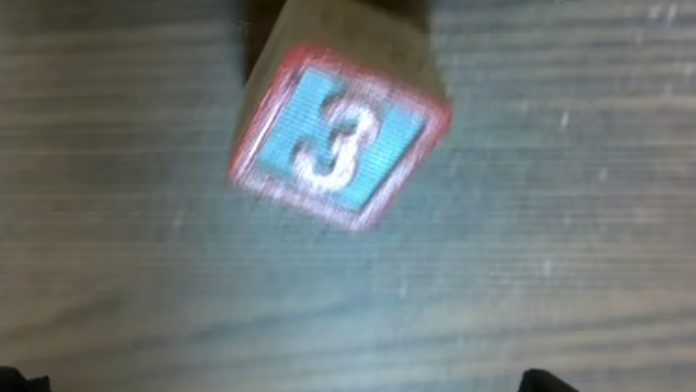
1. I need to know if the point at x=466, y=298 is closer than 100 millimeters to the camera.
no
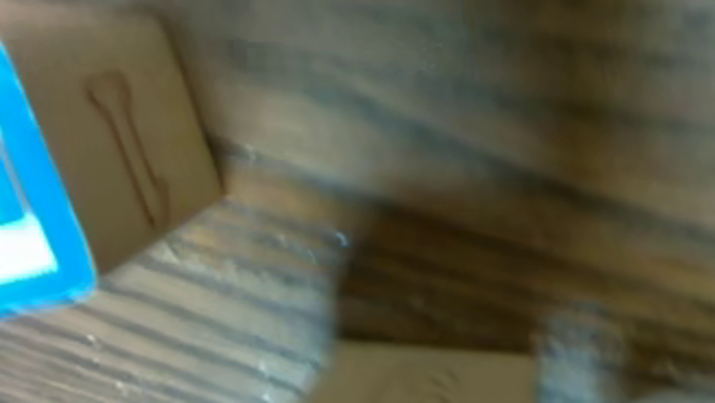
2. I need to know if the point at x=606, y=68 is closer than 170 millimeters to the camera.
yes
